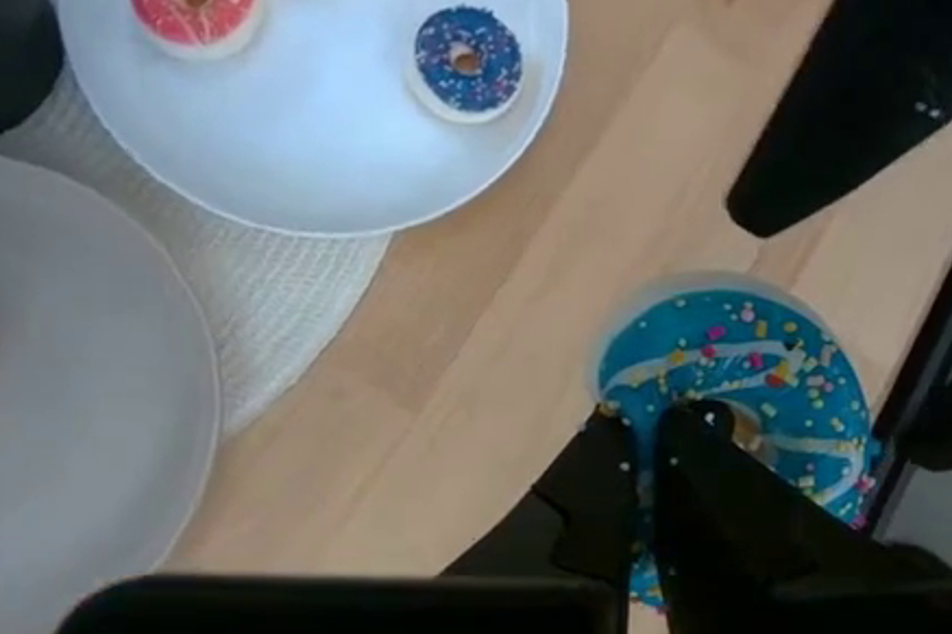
**Question:** Along the viewing direction, how far away is the grey plate @ 25,500?
**Answer:** about 10.2 inches

**Question:** Is the breadth of the sprinkled blue donut @ 465,29 smaller than 0.7 inches?
**Answer:** no

**Question:** Estimate the true distance between the sprinkled blue donut @ 465,29 and the grey plate @ 25,500.
**Answer:** about 9.8 inches

